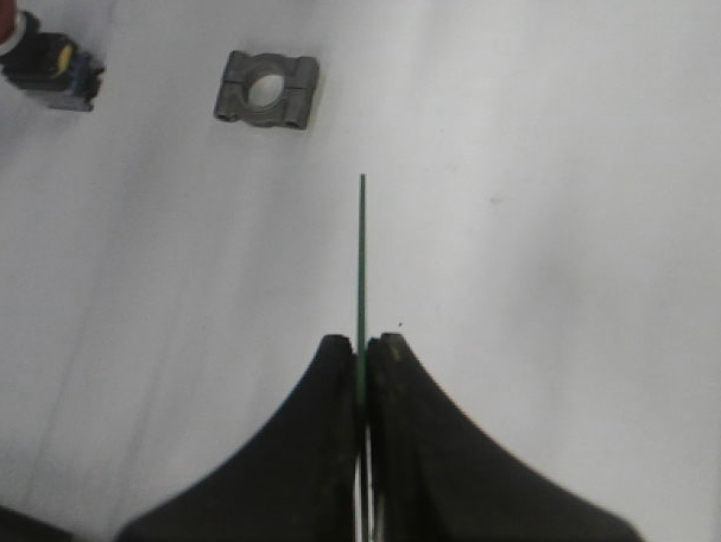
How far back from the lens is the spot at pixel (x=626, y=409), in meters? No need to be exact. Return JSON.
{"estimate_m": 0.25}

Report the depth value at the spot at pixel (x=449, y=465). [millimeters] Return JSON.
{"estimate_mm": 74}

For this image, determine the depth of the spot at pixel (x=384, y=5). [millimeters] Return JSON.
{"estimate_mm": 318}

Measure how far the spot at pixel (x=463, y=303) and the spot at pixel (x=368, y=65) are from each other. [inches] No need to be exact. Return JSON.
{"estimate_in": 5}

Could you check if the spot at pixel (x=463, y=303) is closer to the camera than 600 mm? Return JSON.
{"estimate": true}

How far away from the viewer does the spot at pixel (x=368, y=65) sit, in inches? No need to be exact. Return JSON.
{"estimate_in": 12}

